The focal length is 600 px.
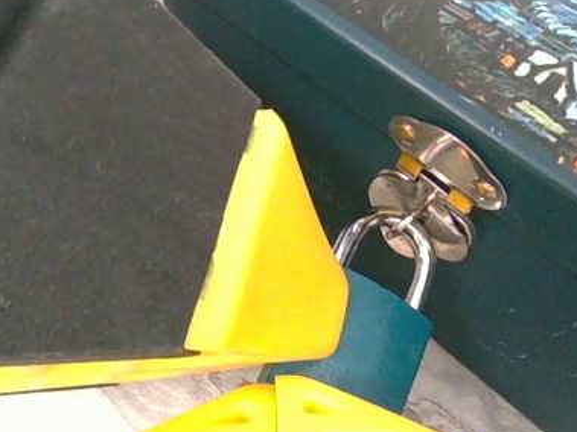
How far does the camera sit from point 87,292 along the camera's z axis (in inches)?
2.45

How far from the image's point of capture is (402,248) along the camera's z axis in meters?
0.117

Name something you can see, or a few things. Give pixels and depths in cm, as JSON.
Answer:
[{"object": "box", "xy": [571, 3], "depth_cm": 10.3}]

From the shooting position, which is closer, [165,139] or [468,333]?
[165,139]

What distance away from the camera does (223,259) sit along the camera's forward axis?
71 millimetres

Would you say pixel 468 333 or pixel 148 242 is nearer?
pixel 148 242

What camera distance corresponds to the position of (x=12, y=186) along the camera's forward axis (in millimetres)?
61

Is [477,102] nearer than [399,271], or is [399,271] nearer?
[477,102]

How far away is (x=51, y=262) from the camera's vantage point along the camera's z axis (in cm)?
6.1

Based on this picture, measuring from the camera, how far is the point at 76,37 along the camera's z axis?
0.228ft

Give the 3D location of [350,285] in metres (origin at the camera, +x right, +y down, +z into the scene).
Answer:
(0.010, 0.012, 0.102)

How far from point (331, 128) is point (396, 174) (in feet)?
0.056

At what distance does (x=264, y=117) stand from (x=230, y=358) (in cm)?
3.2

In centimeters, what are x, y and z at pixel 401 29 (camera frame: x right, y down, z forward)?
(1.8, -3.1, 9.7)

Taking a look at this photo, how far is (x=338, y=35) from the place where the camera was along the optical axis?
0.316 ft

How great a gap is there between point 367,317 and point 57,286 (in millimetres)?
56

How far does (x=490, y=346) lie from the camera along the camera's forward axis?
13.1cm
